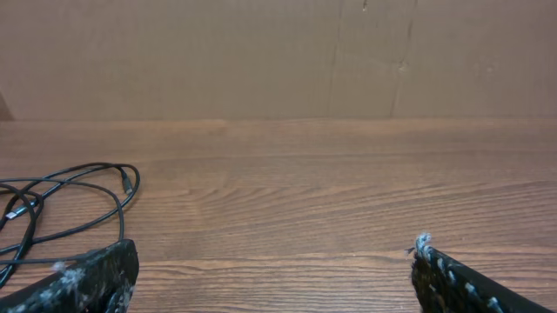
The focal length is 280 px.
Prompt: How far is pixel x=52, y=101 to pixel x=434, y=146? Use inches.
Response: Approximately 29.9 inches.

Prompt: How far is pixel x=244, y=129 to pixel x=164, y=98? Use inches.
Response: Approximately 7.3 inches.

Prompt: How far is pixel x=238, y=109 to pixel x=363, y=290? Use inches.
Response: Approximately 17.7 inches.

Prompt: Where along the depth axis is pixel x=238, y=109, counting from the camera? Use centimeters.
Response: Approximately 61.3 centimeters.

